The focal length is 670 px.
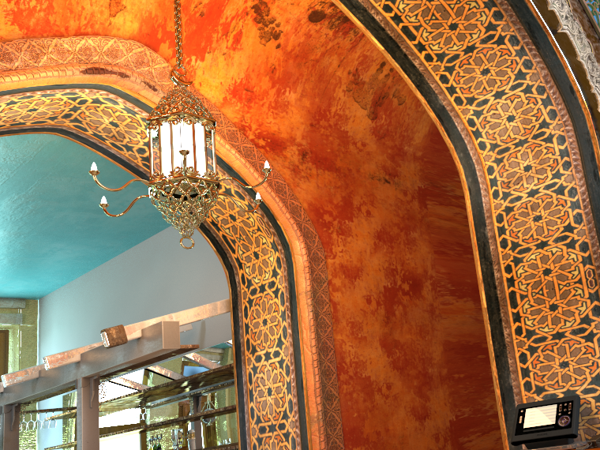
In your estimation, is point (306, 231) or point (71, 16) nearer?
point (71, 16)

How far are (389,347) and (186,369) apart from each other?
3023 mm

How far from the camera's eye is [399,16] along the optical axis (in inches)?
182

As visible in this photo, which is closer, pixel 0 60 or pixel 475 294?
pixel 0 60

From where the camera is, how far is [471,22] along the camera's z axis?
14.6ft

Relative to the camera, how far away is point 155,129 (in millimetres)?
4893

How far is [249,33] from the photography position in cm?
645

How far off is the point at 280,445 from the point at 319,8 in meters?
4.12

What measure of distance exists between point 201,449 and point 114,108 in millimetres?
4286

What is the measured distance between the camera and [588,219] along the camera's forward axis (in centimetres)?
422

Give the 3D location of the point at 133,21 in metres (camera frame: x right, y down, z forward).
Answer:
(-1.33, -1.64, 5.91)

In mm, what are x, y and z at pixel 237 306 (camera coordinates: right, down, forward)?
(-609, 854, 7265)

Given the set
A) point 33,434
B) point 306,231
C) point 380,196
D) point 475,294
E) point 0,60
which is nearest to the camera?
point 0,60

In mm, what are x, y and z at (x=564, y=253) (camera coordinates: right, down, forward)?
(1793, 188, 4331)

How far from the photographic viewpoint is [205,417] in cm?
836

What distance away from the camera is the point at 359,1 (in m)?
4.65

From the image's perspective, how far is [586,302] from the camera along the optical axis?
4.15 m

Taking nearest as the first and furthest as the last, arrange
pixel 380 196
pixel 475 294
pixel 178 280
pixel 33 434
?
pixel 380 196 → pixel 475 294 → pixel 178 280 → pixel 33 434

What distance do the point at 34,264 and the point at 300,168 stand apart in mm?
5602

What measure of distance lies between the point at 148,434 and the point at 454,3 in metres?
7.20

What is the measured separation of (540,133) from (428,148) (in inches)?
147

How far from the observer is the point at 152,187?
4822 mm

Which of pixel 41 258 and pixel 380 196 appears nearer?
pixel 380 196
